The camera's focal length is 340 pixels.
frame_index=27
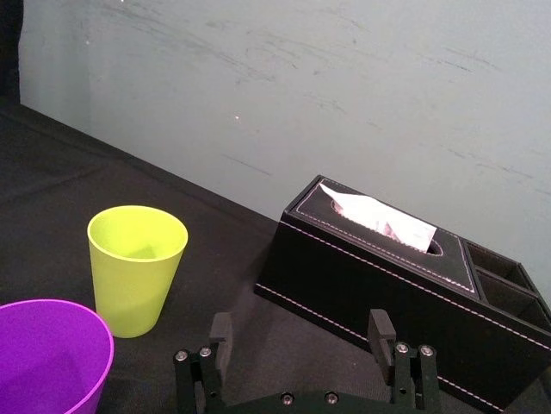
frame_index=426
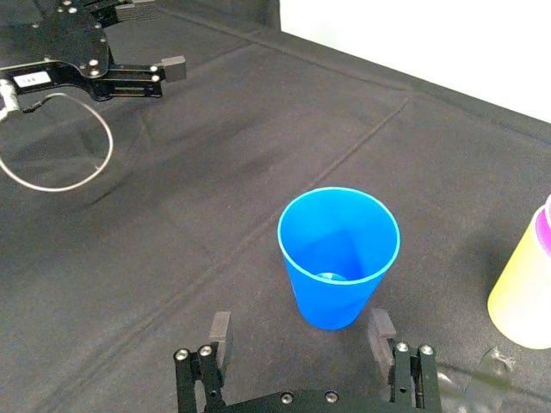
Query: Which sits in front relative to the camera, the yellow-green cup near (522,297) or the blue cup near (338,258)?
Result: yellow-green cup
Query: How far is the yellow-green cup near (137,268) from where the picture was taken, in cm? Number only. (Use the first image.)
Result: 20.6
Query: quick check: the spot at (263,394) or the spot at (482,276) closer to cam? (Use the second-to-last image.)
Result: spot at (263,394)
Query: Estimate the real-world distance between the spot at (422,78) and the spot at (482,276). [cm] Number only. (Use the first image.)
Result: 39.0
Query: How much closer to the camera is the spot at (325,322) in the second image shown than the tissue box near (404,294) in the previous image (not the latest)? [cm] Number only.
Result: 6.1
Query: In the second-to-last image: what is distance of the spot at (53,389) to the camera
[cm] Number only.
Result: 18.1
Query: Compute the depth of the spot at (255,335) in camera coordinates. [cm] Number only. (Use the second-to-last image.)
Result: 28.8
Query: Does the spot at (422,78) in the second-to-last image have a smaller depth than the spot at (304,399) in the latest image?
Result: Nope
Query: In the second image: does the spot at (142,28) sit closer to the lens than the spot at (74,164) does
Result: Nope
